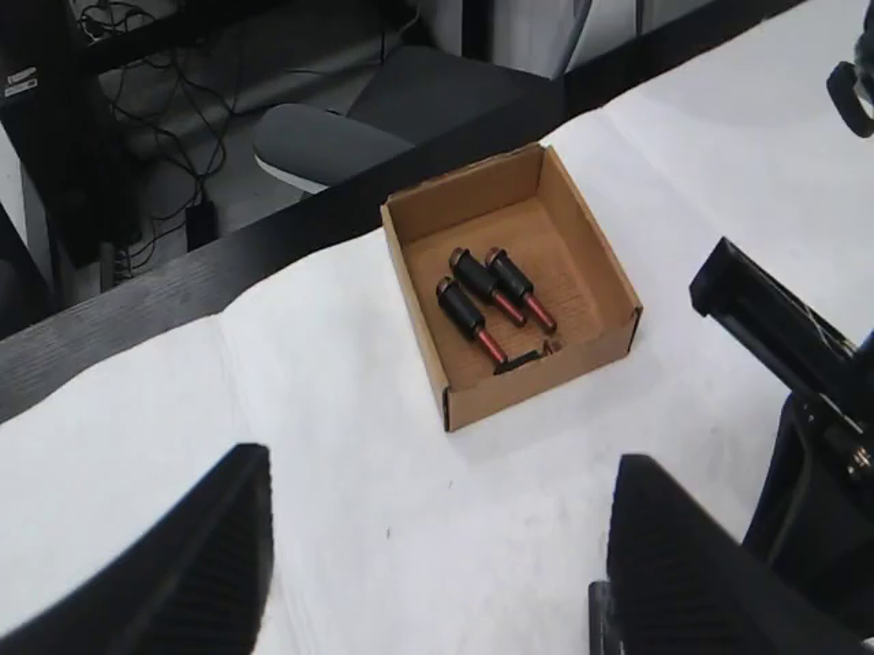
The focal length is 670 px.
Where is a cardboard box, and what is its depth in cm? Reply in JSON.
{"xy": [516, 201], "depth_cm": 53.0}
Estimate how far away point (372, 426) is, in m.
0.448
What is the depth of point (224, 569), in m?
0.093
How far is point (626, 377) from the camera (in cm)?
45.5
